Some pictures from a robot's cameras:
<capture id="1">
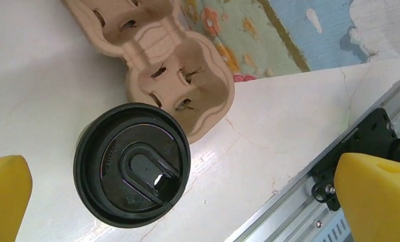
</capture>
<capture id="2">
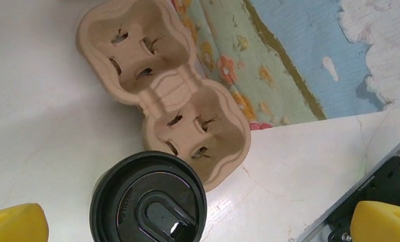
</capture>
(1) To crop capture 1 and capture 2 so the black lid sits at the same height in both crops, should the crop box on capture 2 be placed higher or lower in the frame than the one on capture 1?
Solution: lower
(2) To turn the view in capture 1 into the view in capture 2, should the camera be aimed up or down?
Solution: up
